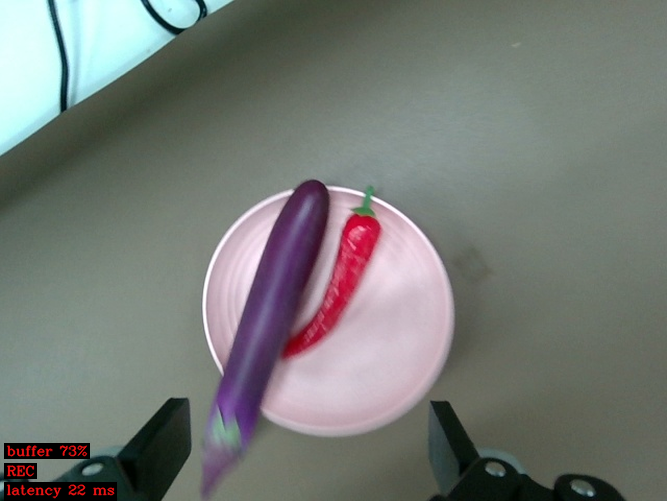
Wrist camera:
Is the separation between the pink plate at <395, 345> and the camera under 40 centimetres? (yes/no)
yes

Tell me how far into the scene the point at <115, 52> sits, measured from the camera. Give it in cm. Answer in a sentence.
Looking through the camera, the point at <115, 52> is about 34.1 centimetres away.

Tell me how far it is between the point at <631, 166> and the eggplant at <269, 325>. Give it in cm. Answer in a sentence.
As the crow flies, the point at <631, 166> to the eggplant at <269, 325> is 29.8 centimetres.

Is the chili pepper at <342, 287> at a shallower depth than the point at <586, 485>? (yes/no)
no

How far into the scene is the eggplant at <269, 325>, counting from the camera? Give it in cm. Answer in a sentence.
The camera sees the eggplant at <269, 325> at a depth of 30.2 centimetres.

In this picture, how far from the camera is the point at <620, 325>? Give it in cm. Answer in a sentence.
The point at <620, 325> lies at roughly 31.4 centimetres from the camera.

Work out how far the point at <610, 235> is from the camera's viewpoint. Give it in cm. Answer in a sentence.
The distance between the lens and the point at <610, 235> is 30.9 centimetres.

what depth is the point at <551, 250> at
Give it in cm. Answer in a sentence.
The point at <551, 250> appears at a camera distance of 31.6 centimetres.

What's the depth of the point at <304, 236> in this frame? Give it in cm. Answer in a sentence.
The camera is separated from the point at <304, 236> by 30.1 centimetres.

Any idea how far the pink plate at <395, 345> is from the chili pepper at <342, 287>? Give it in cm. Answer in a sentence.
The distance from the pink plate at <395, 345> to the chili pepper at <342, 287> is 6.9 centimetres.

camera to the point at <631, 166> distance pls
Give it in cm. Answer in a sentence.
The distance between the camera and the point at <631, 166> comes out to 30.3 centimetres.

